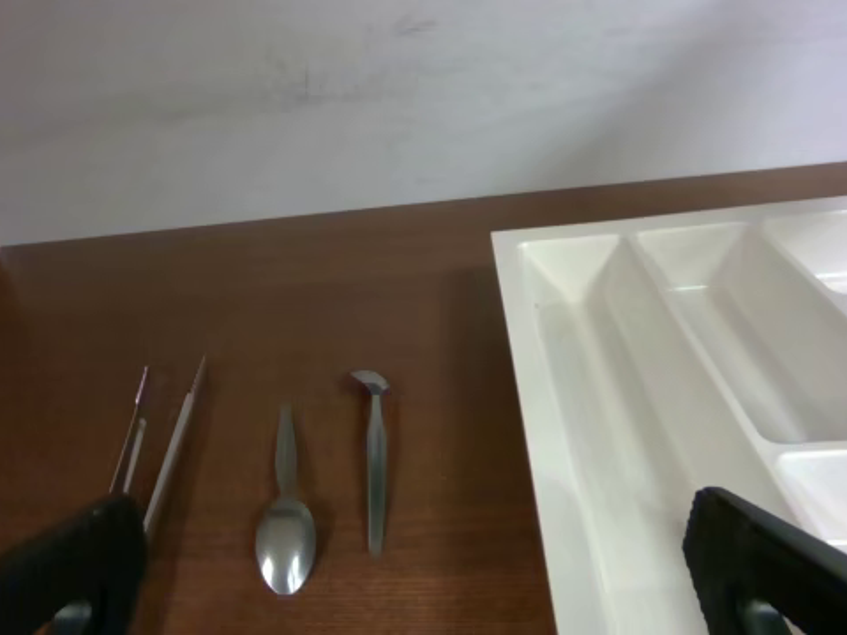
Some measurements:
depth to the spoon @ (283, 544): 10.2 inches
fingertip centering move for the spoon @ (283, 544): left by 2.4 inches, down by 5.3 inches
